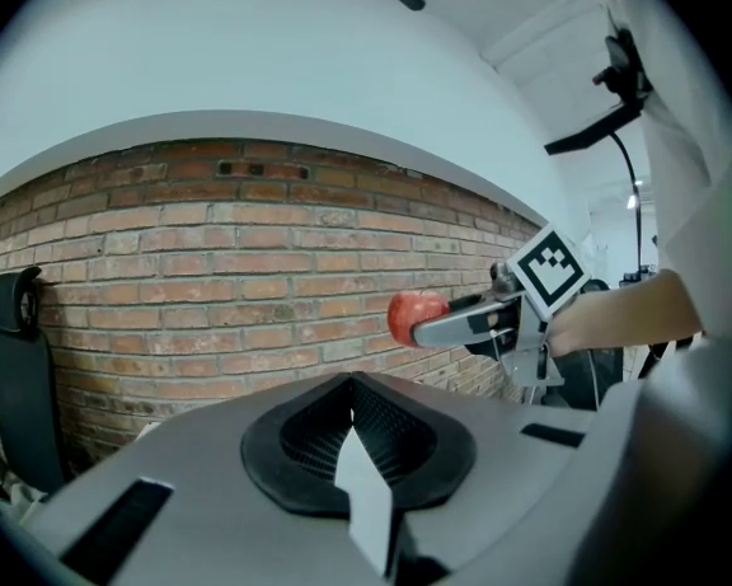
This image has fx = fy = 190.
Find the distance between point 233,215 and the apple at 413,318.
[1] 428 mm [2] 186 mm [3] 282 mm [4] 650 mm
[1] 428 mm

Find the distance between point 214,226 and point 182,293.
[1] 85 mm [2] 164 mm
[2] 164 mm

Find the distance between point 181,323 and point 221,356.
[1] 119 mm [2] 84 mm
[1] 119 mm

